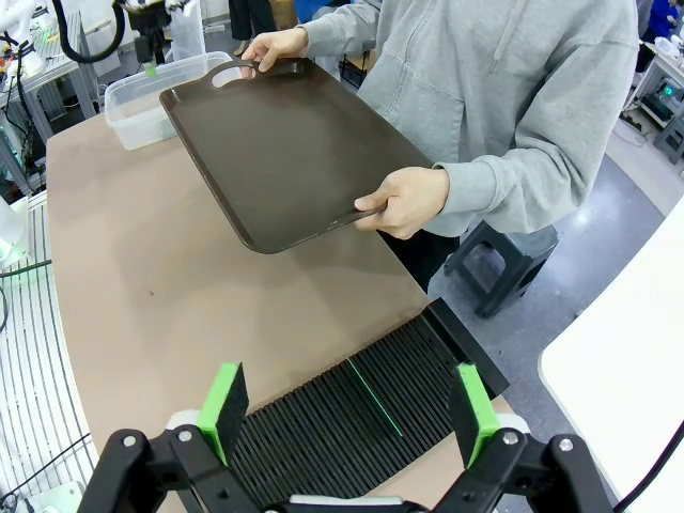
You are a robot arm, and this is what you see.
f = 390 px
Which is nearer to us in this shot, the spot at pixel <120, 78> or the rack @ <322, 429>?
[1] the rack @ <322, 429> [2] the spot at pixel <120, 78>
1
Find the depth of the spot at pixel <180, 400>.
[1] 0.301 m [2] 0.511 m [3] 0.178 m [4] 0.105 m
2
Does the spot at pixel <300, 361> fall at a range of less than 0.4 m from the camera?
[1] Yes [2] No
2
Compute the depth of the spot at pixel <239, 251> in camera coordinates.
[1] 1.263 m [2] 0.658 m [3] 2.428 m [4] 4.665 m
2
What is the true 3D distance from the spot at pixel <139, 90> to the rack @ <322, 429>?
[1] 1.283 m [2] 0.886 m
2
Need the closer of the spot at pixel <138, 248> and the spot at pixel <139, 90> to the camera.
[1] the spot at pixel <138, 248> [2] the spot at pixel <139, 90>
1
How far from the spot at pixel <300, 361> is the spot at pixel <138, 248>?
[1] 0.128 m [2] 0.368 m [3] 0.217 m
2
